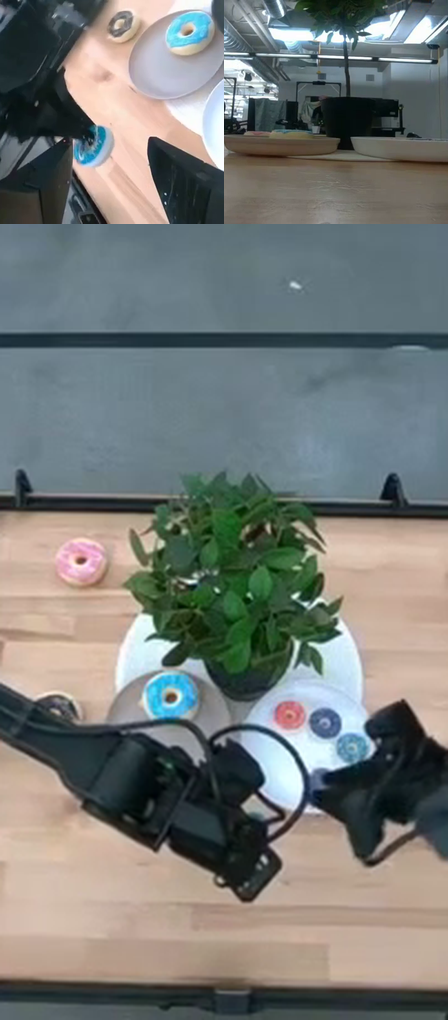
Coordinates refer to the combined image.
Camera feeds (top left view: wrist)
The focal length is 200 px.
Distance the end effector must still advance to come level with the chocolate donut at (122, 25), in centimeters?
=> Approx. 43.0 cm.
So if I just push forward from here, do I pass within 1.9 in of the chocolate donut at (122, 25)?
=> No.
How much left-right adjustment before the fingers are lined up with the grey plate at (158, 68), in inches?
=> 4.7 in right.
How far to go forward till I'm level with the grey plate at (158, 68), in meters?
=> Approx. 0.321 m.
